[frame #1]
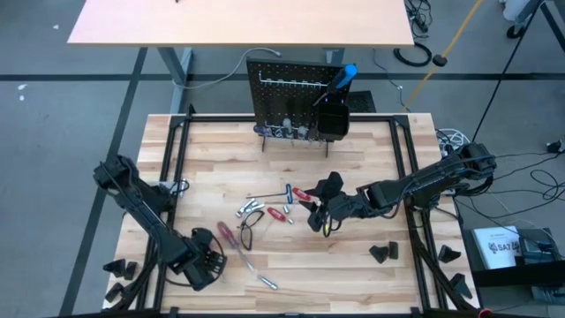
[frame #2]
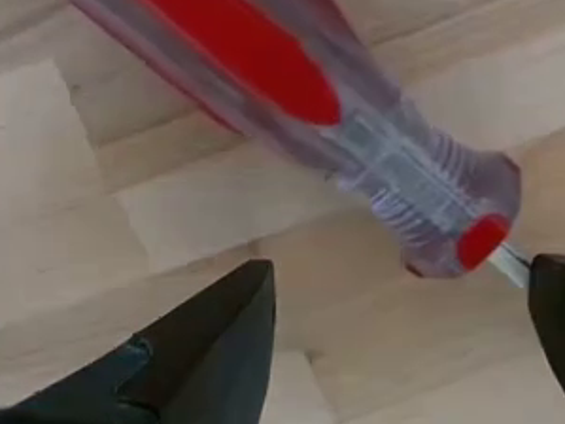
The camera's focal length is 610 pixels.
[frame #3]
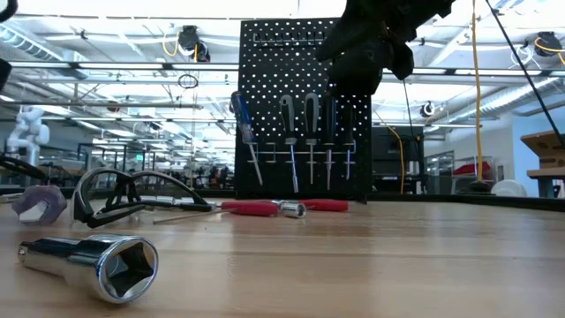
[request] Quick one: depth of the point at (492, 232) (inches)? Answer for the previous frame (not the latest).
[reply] 3.8 inches
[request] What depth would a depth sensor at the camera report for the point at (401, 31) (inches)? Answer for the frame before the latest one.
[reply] 4.1 inches
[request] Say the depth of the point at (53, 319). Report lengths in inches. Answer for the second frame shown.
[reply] 4.8 inches
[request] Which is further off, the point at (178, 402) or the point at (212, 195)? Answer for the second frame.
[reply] the point at (212, 195)
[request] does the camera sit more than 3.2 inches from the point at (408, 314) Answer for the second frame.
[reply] yep
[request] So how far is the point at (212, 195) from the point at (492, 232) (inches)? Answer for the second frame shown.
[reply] 2.0 inches
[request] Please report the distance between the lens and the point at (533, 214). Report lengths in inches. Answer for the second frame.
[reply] 4.5 inches
